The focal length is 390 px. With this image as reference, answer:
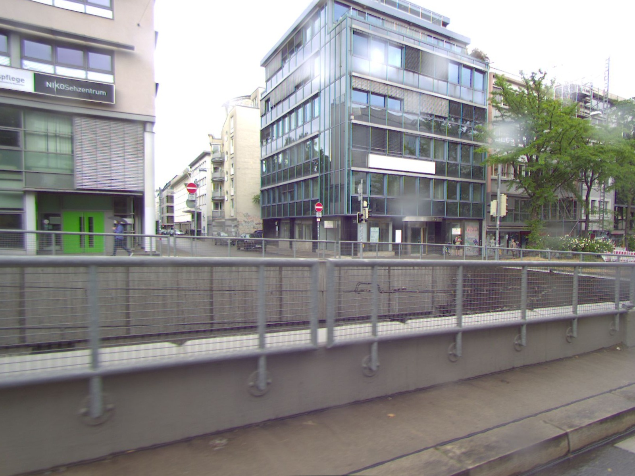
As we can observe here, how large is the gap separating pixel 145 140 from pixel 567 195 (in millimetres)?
37402

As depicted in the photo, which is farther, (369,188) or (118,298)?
(369,188)

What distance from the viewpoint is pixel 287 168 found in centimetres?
3574

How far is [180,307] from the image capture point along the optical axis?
1023 centimetres

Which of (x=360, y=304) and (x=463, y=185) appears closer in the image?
(x=360, y=304)

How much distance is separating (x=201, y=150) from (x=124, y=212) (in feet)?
177

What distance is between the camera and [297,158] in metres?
34.3

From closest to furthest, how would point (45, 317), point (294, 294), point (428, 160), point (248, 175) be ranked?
point (45, 317)
point (294, 294)
point (428, 160)
point (248, 175)

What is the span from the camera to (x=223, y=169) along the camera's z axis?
58656 millimetres

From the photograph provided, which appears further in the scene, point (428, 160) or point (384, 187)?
point (428, 160)

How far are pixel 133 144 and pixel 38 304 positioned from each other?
1364 centimetres

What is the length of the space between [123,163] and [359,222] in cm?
1289

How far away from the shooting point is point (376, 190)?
3162cm

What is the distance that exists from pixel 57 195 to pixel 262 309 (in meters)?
15.4

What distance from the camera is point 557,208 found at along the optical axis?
123ft

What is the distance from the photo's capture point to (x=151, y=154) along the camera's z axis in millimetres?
20822

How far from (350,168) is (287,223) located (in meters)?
12.0

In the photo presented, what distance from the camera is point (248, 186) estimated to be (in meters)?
53.8

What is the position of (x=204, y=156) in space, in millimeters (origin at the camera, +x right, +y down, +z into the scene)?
(-20368, -14180, 71817)

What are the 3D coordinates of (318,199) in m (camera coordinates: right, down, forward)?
(0.13, -2.47, 26.05)

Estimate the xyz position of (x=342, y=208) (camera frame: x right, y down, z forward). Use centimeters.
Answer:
(174, -191, 2677)

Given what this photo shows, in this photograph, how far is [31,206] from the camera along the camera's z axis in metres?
18.9

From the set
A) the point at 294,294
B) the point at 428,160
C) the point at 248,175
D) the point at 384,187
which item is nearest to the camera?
the point at 294,294
